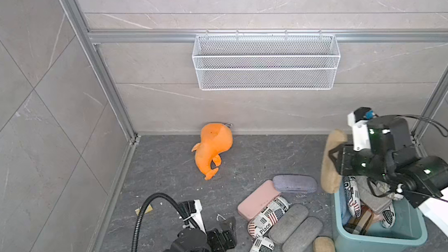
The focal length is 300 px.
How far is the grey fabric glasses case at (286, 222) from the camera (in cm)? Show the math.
Endpoints: (269, 238), (304, 206)
Physical size ≈ 15.9 cm
Apparent size = √((304 − 269)² + (238 − 206)²) = 47 px
Depth = focal length × physical size / apparent size = 300 × 15.9 / 47 = 101.5 cm
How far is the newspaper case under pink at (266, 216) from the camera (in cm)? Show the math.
Endpoints: (249, 233), (284, 198)
Physical size ≈ 16.4 cm
Apparent size = √((284 − 249)² + (233 − 198)²) = 49 px
Depth = focal length × physical size / apparent size = 300 × 16.4 / 49 = 100.4 cm
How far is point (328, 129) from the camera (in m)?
1.26
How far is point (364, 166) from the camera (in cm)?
60.4
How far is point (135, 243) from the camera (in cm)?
54.9
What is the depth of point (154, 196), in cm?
58.4
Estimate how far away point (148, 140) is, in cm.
121.6
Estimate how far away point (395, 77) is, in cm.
107.1
